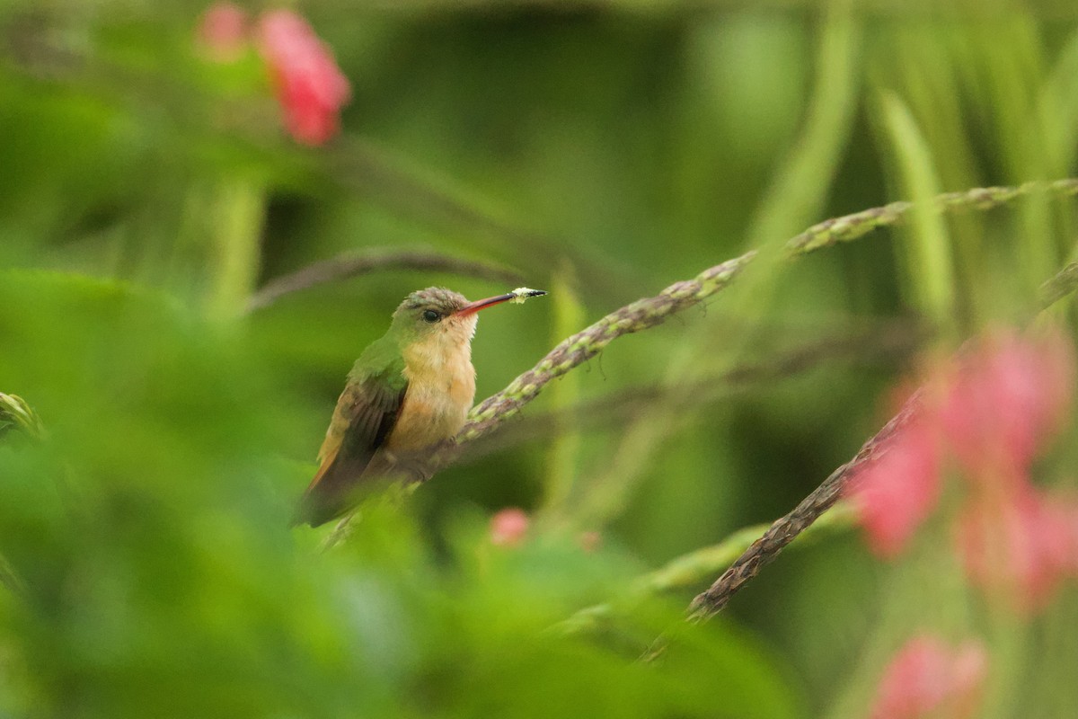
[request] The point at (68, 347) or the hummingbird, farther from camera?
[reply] the hummingbird
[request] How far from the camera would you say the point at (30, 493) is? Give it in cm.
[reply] approx. 24.3 cm
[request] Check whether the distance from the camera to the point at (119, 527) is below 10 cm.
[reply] no
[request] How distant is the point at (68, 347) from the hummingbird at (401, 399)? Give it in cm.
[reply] approx. 23.1 cm
